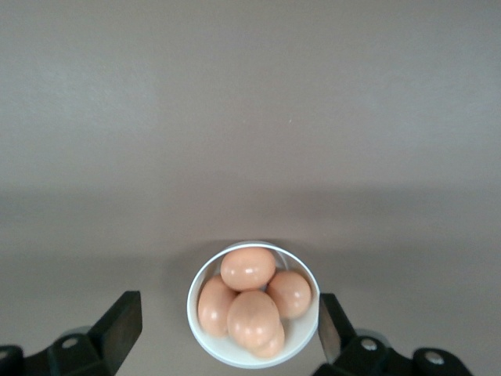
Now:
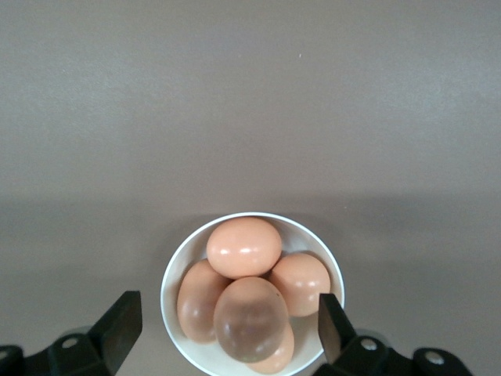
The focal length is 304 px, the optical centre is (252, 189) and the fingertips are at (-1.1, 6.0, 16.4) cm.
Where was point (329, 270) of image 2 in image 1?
[311, 285]
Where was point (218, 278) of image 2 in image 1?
[229, 291]
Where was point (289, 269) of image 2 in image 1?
[280, 284]
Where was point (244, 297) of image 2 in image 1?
[248, 306]
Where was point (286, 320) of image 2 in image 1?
[278, 321]
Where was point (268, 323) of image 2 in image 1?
[265, 324]
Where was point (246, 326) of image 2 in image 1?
[250, 326]
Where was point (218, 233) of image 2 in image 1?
[228, 258]
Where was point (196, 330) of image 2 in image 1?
[213, 328]
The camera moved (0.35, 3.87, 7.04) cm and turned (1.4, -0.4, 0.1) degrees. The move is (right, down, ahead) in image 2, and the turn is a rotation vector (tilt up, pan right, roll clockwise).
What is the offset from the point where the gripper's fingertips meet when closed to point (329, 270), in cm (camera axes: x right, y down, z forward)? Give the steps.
Same point in image 1: (311, 285)
Lens distortion: small
Without the rotation = (311, 285) rotated by (-1.4, 0.4, -0.1) degrees = (314, 293)
Parallax in y = 293 - 270 = 23 px
Pixels from centre = 293 - 189 = 104 px
Depth = (focal length × move down - pixels from centre × move ahead) / parallax = (304 × 3.87 - 104 × 7.04) / 23 = (1176.48 - 732.16) / 23 = 444.32 / 23 = 19.3 cm
Right of the camera = (x - centre x) × depth / focal length = (329 - 252) × 19.3 / 304 = 4.9 cm
Down from the camera = (y - centre y) × depth / focal length = (270 - 189) × 19.3 / 304 = 5.1 cm
From the fingertips = (right, down, depth) - fingertips = (4.9, 5.1, 19.3) - (-1.1, 6.0, 16.4) = (6.0, -0.9, 2.9) cm
Between the fingers? no
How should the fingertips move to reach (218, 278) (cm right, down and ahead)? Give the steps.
Same point in image 1: (229, 291)
Lens distortion: small
Without the rotation = (229, 291) rotated by (-1.4, 0.4, -0.1) degrees = (231, 299)
Parallax in y = 299 - 278 = 21 px
Pixels from centre = 299 - 189 = 110 px
Depth = (focal length × move down - pixels from centre × move ahead) / parallax = (304 × 3.87 - 110 × 7.04) / 21 = (1176.48 - 774.4) / 21 = 402.08 / 21 = 19.1 cm
Right of the camera = (x - centre x) × depth / focal length = (218 - 252) × 19.1 / 304 = -2.1 cm
Down from the camera = (y - centre y) × depth / focal length = (278 - 189) × 19.1 / 304 = 5.6 cm
From the fingertips = (right, down, depth) - fingertips = (-2.1, 5.6, 19.1) - (-1.1, 6.0, 16.4) = (-1.0, -0.4, 2.7) cm
Between the fingers? no
